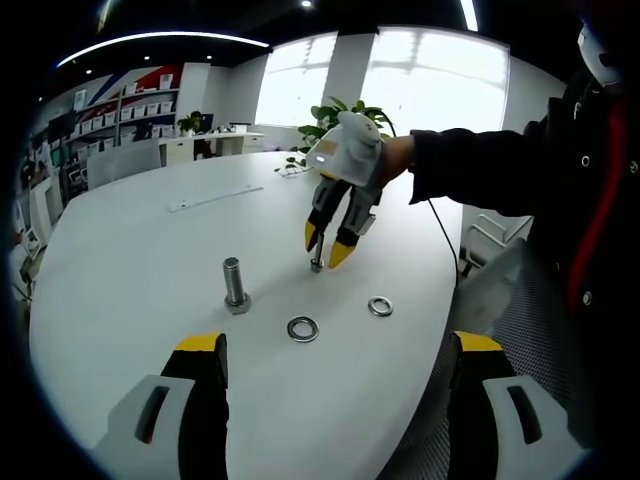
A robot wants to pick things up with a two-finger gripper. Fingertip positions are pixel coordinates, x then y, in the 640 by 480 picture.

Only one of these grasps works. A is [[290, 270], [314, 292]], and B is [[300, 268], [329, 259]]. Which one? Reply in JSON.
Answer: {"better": "B", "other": "misses"}

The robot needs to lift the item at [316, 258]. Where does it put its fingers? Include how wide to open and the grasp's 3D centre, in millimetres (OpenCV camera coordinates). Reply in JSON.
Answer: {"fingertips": [[304, 262], [327, 266]], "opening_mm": 36, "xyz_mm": [-22, 31, 324]}

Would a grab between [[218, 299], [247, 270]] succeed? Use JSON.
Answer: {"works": true}

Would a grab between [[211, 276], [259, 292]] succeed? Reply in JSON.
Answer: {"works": true}

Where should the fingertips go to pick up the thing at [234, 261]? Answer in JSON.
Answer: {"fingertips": [[222, 289], [245, 279]]}

